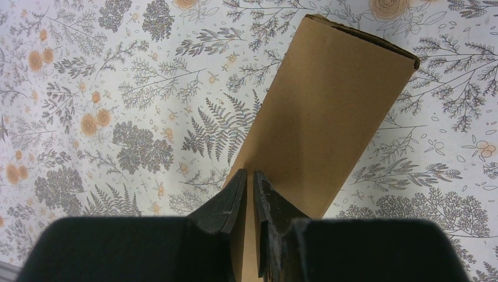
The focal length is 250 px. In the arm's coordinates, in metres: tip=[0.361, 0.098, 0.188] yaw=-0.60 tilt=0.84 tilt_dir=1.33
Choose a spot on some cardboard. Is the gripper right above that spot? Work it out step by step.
Cardboard: at (345, 73)
Where the gripper would land: (304, 143)
Gap right in the image ≈ 0.051 m
Gap up in the image ≈ 0.057 m
Image right, in the arm's axes = (cos(yaw), sin(yaw)) = (cos(-0.60), sin(-0.60)) = (0.825, -0.565)
Image up, in the arm's axes = (-sin(yaw), cos(yaw)) = (0.565, 0.825)
Move = gap right * image right + gap up * image up = 0.051 * (0.825, -0.565) + 0.057 * (0.565, 0.825) = (0.074, 0.018) m
Goal = tip + move = (0.361, 0.098) + (0.074, 0.018) = (0.435, 0.116) m
Distance to move = sqrt(0.074^2 + 0.018^2) = 0.076 m
Lined up (within 0.02 m)? 0.076 >= 0.02, so no
